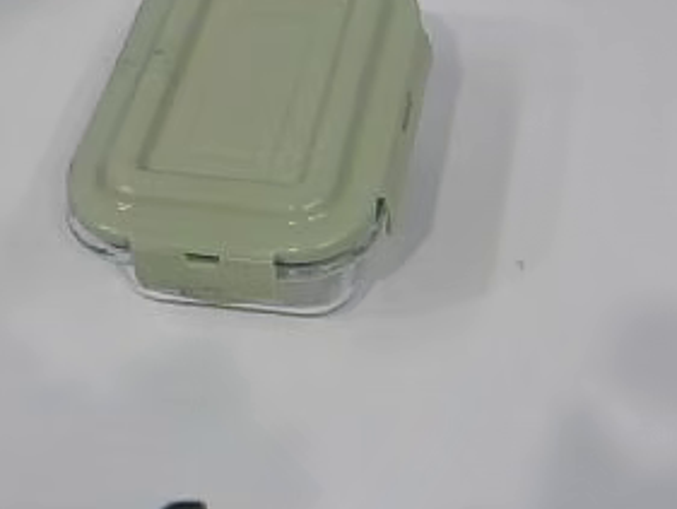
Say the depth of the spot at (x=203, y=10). 43.8 cm
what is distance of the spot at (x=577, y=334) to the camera 40.8 cm
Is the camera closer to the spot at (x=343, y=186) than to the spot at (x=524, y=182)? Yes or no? yes
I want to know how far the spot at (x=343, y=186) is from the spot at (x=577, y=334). 9.9 cm
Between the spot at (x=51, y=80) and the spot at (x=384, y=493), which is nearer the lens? the spot at (x=384, y=493)
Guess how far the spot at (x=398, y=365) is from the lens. 40.7 cm
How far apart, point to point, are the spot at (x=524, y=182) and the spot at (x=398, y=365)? 9.7 cm
